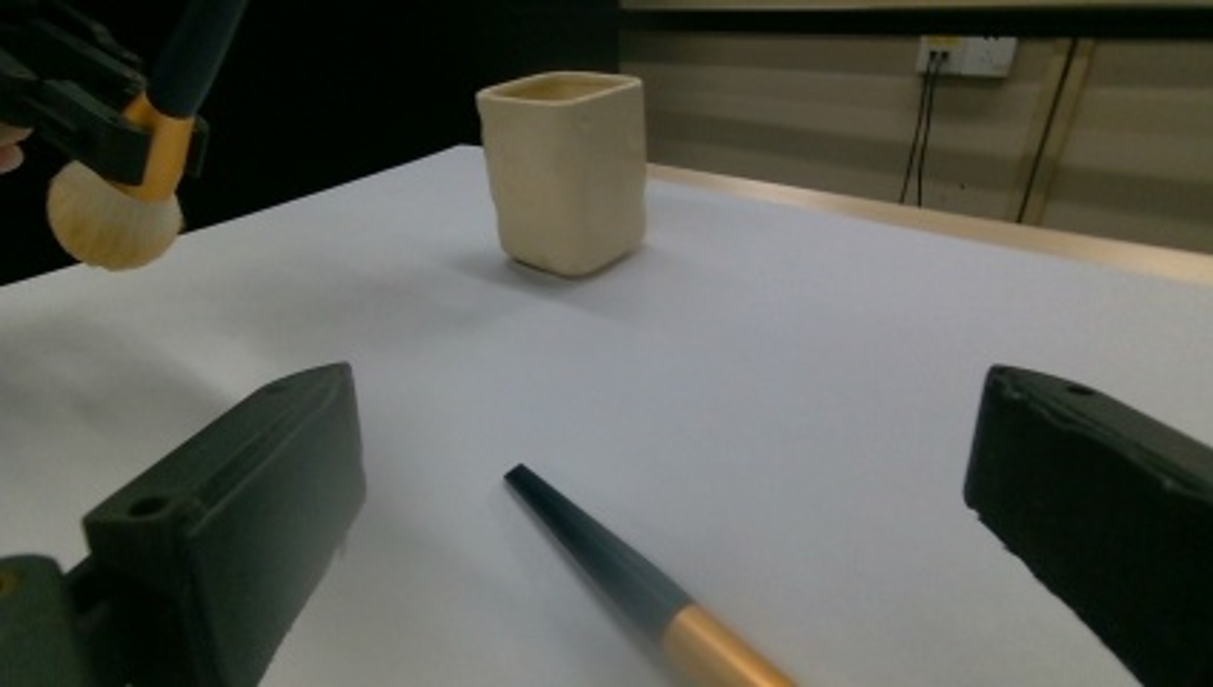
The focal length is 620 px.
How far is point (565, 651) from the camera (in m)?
0.183
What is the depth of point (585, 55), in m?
1.330
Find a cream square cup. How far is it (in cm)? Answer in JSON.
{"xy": [562, 118], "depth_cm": 33.4}
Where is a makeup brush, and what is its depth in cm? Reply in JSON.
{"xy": [702, 645], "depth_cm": 16.4}
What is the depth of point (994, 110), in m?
1.241
